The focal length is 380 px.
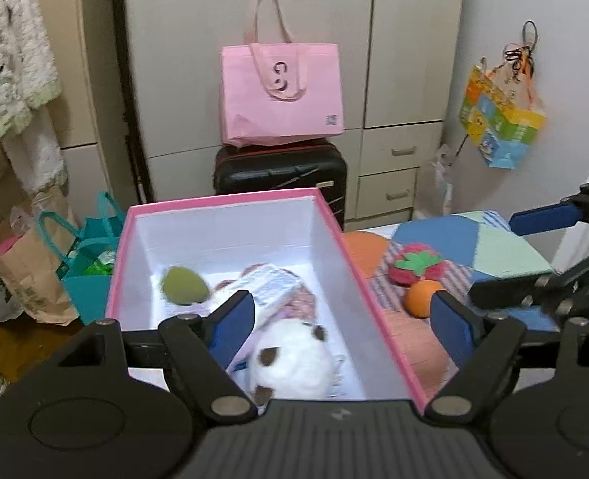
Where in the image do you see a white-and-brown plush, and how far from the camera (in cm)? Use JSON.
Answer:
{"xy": [291, 360], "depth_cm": 27.9}

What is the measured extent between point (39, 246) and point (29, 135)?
325mm

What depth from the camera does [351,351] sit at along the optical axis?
1.136 feet

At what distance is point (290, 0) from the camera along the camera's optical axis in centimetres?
88.2

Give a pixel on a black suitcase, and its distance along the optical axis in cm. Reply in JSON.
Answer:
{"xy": [281, 177], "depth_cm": 96.1}

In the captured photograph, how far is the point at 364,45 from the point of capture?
1.020 metres

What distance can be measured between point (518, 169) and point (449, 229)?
2.059 ft

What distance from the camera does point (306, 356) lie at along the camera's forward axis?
28.1 cm

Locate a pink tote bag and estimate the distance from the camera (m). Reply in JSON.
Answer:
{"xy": [281, 99], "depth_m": 0.933}

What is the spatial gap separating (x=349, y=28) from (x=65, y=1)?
0.862 m

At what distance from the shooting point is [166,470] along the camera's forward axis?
0.045m

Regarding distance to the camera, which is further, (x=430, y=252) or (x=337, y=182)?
(x=337, y=182)

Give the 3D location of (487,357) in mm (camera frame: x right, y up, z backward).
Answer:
(43, -28, -75)

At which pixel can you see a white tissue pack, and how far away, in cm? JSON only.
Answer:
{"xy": [269, 284], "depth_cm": 34.1}

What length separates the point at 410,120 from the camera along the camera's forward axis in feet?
4.054

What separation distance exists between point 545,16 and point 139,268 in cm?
107.9

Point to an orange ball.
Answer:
(422,299)

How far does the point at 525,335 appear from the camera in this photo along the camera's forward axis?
8.7 cm

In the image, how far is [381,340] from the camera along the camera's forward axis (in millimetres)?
267

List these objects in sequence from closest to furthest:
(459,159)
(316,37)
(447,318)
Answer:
(447,318) < (316,37) < (459,159)

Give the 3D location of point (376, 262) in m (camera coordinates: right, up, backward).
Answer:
(0.105, -0.031, -0.477)

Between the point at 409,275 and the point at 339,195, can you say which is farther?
the point at 339,195

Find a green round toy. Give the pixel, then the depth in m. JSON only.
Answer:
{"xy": [183, 286], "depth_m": 0.388}
